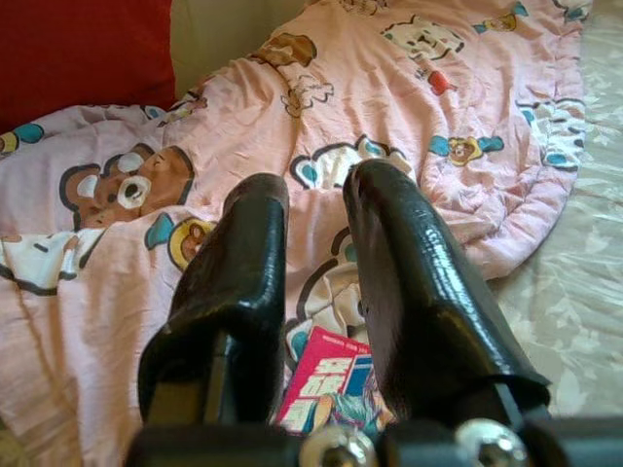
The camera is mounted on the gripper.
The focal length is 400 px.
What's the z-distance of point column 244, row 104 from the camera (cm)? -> ~70.4 centimeters
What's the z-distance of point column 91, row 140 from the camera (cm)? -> ~61.1 centimeters
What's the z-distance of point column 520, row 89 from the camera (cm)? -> ~72.9 centimeters
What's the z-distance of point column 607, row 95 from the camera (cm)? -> ~73.4 centimeters
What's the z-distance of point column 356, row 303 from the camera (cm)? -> ~42.5 centimeters
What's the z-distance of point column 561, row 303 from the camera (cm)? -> ~44.5 centimeters
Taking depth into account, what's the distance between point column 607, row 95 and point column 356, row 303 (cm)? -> ~68.4 centimeters
